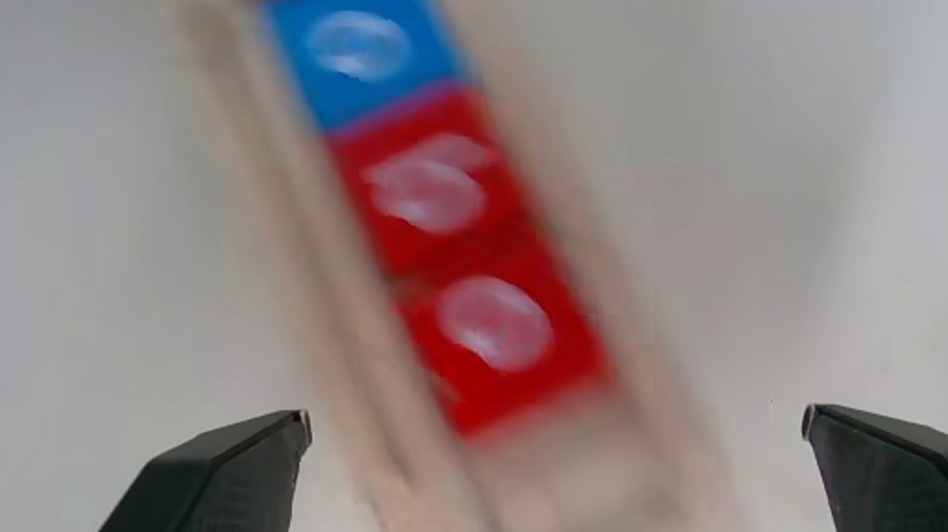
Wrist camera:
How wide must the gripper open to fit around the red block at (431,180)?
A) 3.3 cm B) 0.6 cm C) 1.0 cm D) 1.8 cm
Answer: A
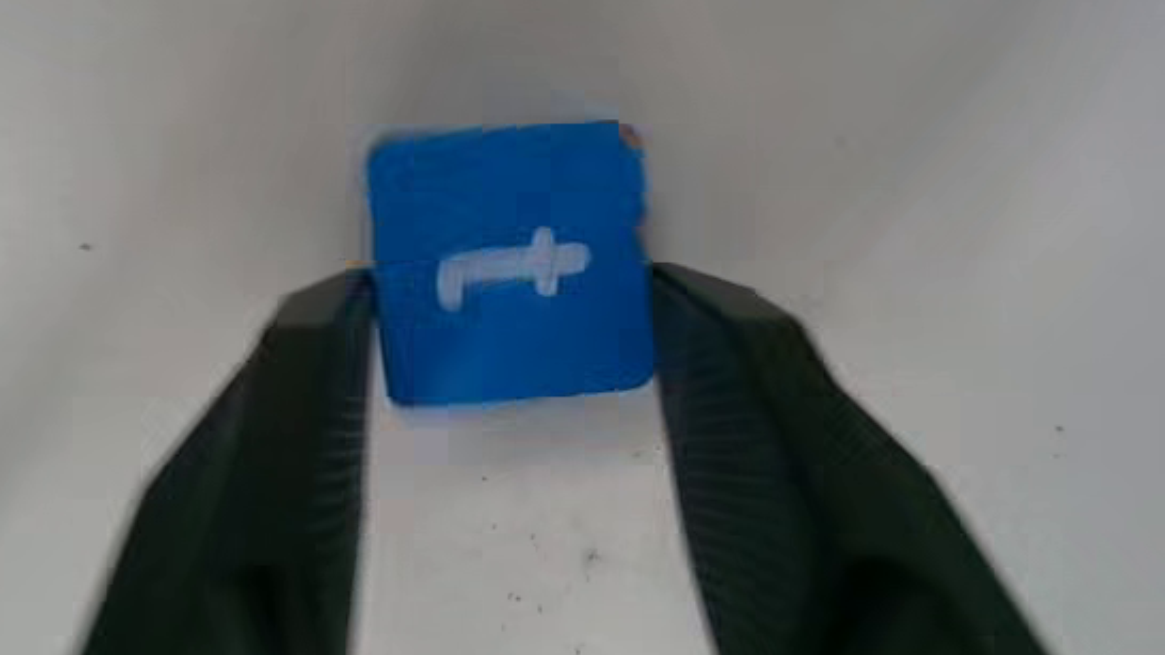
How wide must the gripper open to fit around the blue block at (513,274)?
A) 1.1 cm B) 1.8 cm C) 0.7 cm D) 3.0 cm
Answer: D
